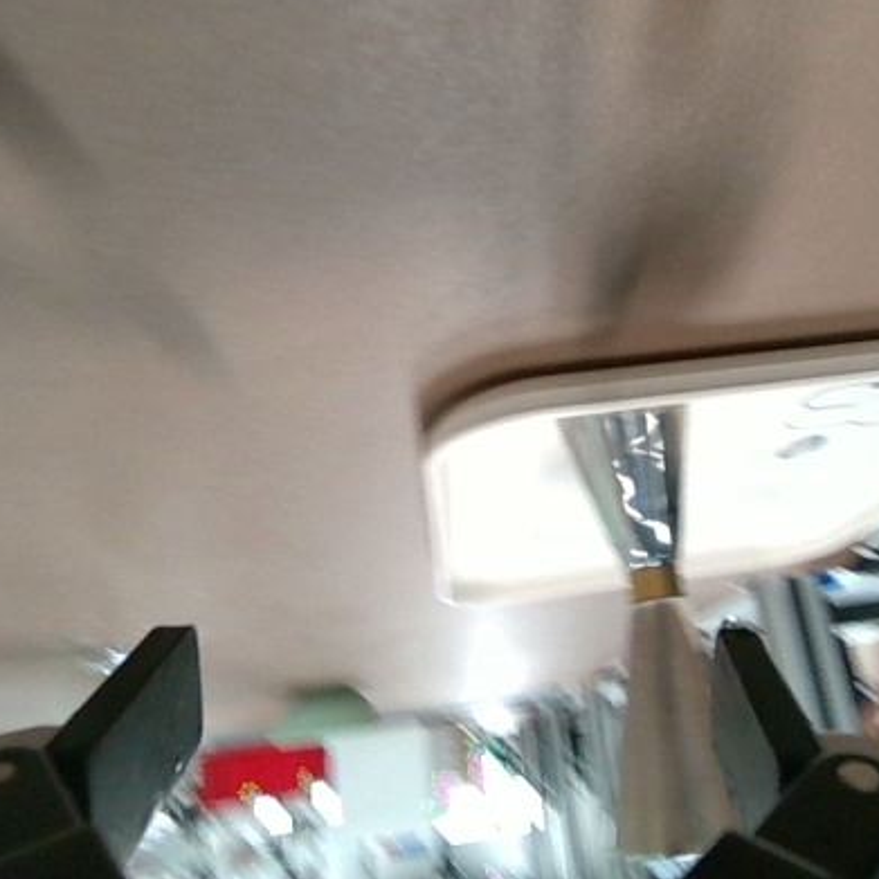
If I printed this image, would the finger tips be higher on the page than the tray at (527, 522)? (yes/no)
no
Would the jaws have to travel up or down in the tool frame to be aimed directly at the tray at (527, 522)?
down
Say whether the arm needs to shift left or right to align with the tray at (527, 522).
right
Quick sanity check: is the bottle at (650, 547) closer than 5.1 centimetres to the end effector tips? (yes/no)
no
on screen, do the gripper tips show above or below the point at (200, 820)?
above
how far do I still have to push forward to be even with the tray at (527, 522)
around 21.0 centimetres
